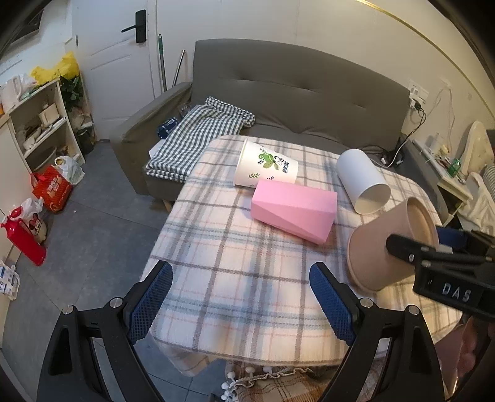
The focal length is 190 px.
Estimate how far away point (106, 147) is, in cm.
130.2
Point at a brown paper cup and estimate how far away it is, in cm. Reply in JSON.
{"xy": [373, 270], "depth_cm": 15.2}
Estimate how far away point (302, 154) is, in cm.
36.2
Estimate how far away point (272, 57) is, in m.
0.654
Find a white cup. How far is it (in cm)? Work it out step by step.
Location: (258, 162)
Endpoints: (238, 161), (295, 178)
Size in the image = sqrt((295 - 238)**2 + (178 - 161)**2) = 59 px
Physical size ~ 7.9 cm
Depth = focal length * physical size / size in the image = 190 * 7.9 / 59 = 25.4 cm
